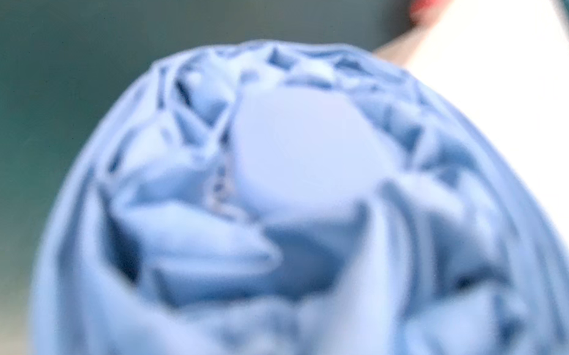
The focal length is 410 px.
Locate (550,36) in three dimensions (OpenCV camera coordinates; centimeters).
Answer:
(13.1, -6.5, 20.1)

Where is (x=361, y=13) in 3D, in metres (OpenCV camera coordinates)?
(0.060, -0.121, 0.318)

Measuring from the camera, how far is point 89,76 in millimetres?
224

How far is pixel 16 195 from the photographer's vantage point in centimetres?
20.9

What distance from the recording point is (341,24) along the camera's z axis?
1.012 feet

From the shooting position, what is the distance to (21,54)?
20.8 centimetres

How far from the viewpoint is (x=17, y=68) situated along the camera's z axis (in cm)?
20.7

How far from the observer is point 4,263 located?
0.679ft

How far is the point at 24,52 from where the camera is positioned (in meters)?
0.208

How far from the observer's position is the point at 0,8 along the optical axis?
0.203 meters

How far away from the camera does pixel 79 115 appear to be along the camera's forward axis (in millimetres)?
222
